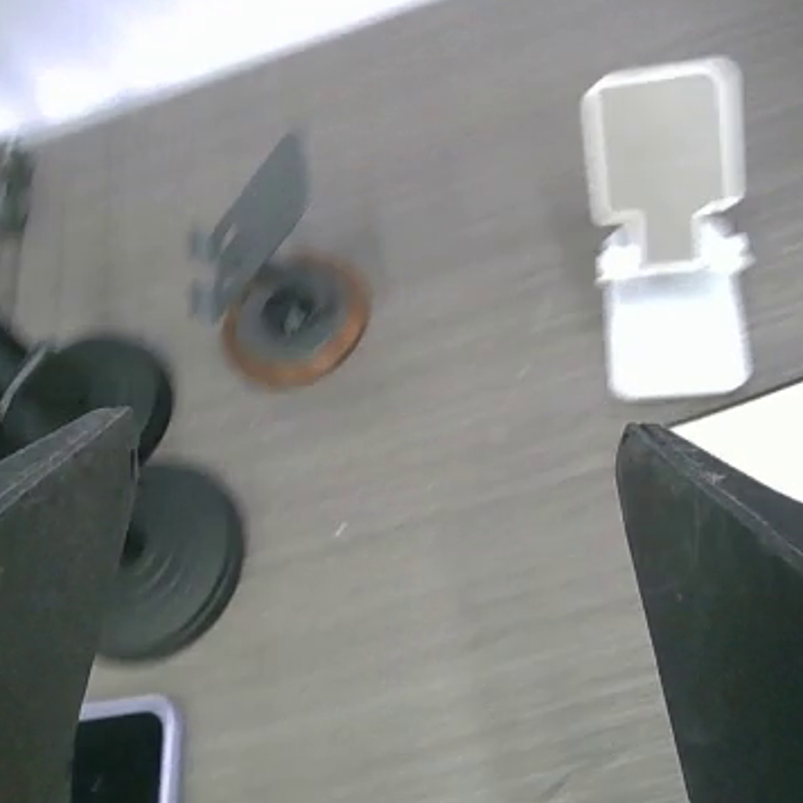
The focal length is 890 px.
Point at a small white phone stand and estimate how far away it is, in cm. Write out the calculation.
Location: (659, 125)
Edges: (658, 67), (682, 396)
Size in the image = sqrt((682 - 658)^2 + (396 - 67)^2) = 330 px
Physical size: about 16.0 cm
Depth = focal length * physical size / size in the image = 890 * 16.0 / 330 = 43.2 cm
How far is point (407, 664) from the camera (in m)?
0.413
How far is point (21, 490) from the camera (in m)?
0.107
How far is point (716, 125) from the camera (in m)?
0.401
